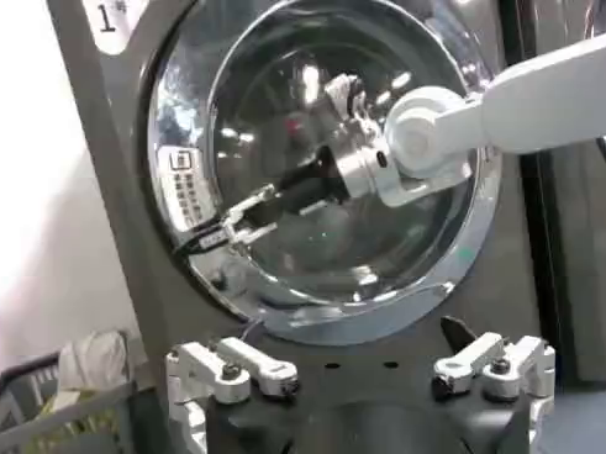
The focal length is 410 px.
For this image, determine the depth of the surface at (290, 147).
Its depth is about 596 mm.
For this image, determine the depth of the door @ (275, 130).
Its depth is about 593 mm.
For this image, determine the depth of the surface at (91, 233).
Its depth is about 1297 mm.
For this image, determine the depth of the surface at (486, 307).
Its depth is about 730 mm.
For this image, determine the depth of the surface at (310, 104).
Its depth is about 601 mm.
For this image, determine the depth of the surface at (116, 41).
Its depth is about 533 mm.
